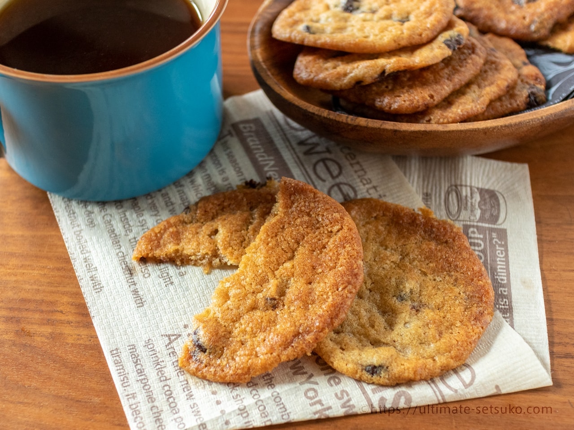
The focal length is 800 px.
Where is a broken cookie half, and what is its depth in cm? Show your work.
Position in the image: (268, 279)
Edges: (200, 377), (327, 196)
Apparent size = √((327 - 200)² + (377 - 196)²) = 221 px
Actual size ≈ 7.5 cm
Distance from the camera = focal length · actual size / apparent size = 800 · 7.5 / 221 = 27.1 cm
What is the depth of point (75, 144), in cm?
28.0
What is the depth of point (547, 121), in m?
0.298
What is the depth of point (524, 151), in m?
0.336
